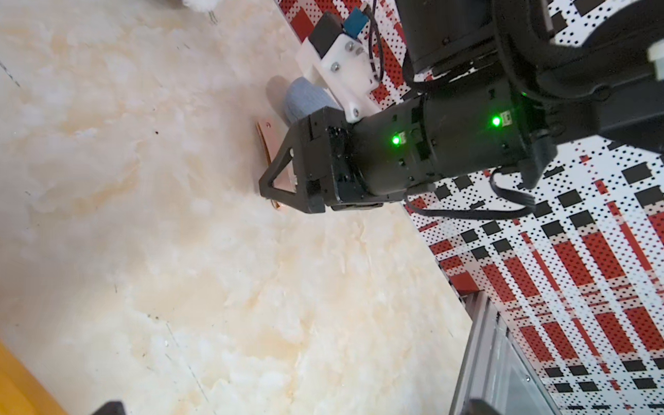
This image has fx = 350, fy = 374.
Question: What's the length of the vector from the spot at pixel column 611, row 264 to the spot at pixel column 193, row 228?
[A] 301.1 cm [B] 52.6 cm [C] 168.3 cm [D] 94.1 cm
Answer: B

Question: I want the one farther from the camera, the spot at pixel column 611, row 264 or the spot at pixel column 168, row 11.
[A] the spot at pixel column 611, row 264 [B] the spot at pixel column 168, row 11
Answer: A

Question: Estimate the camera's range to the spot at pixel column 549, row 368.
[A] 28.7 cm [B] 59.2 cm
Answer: B

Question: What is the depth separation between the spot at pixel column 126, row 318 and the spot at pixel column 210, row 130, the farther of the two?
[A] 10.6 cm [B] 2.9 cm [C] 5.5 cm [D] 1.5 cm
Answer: A

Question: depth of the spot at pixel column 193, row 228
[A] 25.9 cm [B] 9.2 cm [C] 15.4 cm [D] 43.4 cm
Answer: A

